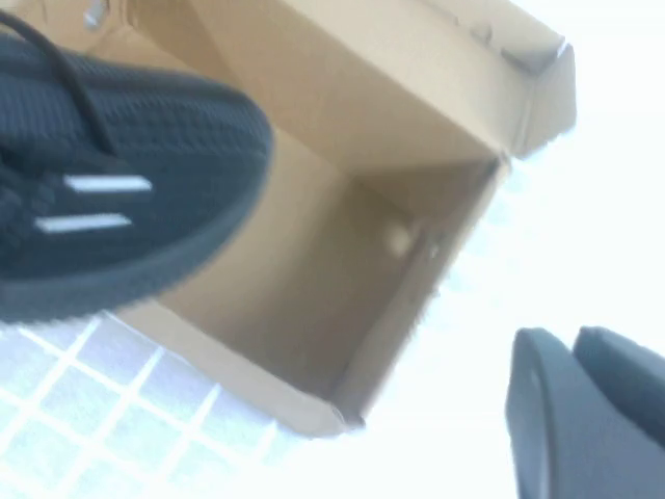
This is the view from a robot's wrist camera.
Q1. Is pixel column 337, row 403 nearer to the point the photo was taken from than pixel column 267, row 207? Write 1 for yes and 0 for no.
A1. 1

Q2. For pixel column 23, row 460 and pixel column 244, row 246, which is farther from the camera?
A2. pixel column 244, row 246

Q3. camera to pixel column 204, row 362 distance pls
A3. 16.1 inches

